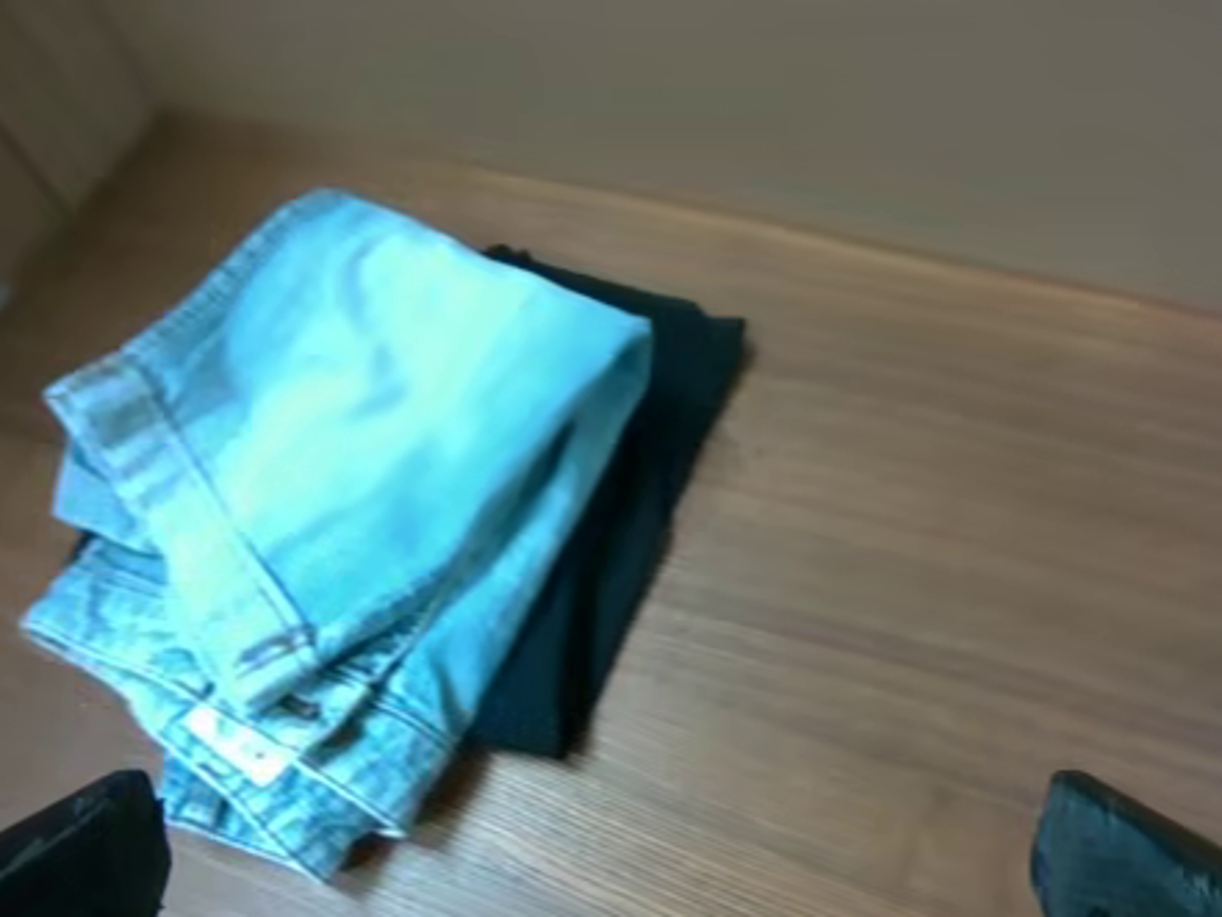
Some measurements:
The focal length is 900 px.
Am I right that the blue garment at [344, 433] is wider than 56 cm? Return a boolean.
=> False
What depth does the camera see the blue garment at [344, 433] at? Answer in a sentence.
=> The blue garment at [344, 433] lies at roughly 41.6 cm from the camera.
